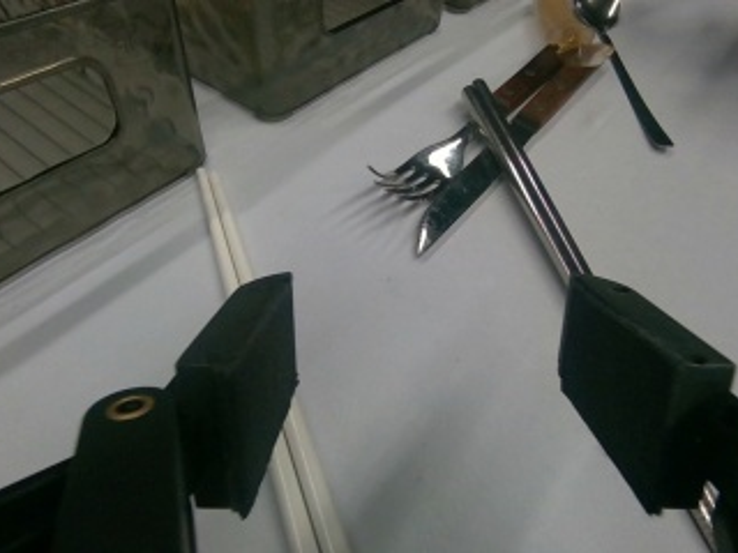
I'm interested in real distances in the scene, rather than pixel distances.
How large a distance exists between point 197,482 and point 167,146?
0.159m

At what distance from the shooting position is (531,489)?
0.479ft

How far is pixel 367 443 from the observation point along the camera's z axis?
0.151m

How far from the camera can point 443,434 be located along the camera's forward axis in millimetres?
155

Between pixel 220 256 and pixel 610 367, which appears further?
pixel 220 256

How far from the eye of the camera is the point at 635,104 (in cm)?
27.9

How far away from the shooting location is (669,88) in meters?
0.297

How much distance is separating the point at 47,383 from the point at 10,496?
111mm

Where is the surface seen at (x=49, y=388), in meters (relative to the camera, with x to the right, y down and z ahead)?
(-0.097, 0.034, 0.155)

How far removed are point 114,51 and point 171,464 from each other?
149 millimetres

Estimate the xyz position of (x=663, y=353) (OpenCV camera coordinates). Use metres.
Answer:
(0.042, 0.011, 0.069)

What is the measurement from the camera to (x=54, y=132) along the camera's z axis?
0.732 ft

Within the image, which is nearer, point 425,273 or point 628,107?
point 425,273

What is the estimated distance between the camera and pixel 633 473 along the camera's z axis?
0.076 metres

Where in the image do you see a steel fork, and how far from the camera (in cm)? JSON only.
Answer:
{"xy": [427, 167], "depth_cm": 22.8}

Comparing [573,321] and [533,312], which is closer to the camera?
[573,321]

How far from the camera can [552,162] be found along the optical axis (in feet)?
0.797

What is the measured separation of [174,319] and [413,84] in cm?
18.3
